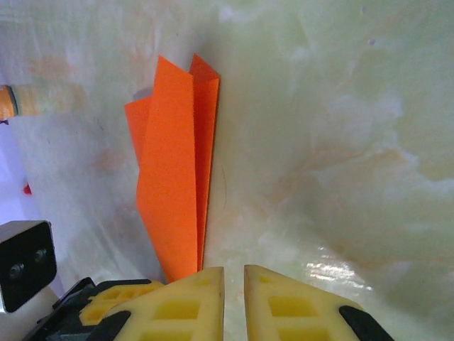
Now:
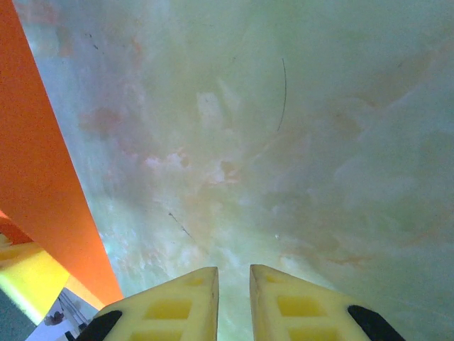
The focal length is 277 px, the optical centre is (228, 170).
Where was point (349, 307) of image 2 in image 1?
on the gripper
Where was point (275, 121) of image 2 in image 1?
[222, 202]
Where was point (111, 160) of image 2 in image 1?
[116, 213]
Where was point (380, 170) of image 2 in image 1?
[281, 241]
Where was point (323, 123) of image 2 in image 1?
[248, 208]
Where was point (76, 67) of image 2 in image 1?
[87, 138]
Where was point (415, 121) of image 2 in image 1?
[292, 214]
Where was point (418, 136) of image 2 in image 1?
[295, 223]
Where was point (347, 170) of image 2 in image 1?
[264, 239]
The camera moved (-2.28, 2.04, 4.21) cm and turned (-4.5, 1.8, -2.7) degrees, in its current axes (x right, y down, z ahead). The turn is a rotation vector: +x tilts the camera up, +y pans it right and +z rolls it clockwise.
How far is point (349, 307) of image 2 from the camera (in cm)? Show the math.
Match in image 1: it moves with the camera, so can't triangulate
Depth by eye ~ 6.3 cm
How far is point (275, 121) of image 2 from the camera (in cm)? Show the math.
Match in image 1: (222, 202)
Lens distortion: small
Corrected for the turn = (222, 202) rotated by (4.5, -1.8, 2.7) degrees = (212, 180)
Parallax in x = 212 - 275 = -63 px
Pixels from centre = 212 - 228 = -16 px
Depth = (focal length * move right - pixels from centre * move ahead) / parallax = (277 * (-2.28) - (-16) * 4.21) / (-63) = (-631.56 - (-67.36)) / (-63) = -564.2 / (-63) = 9.0 cm
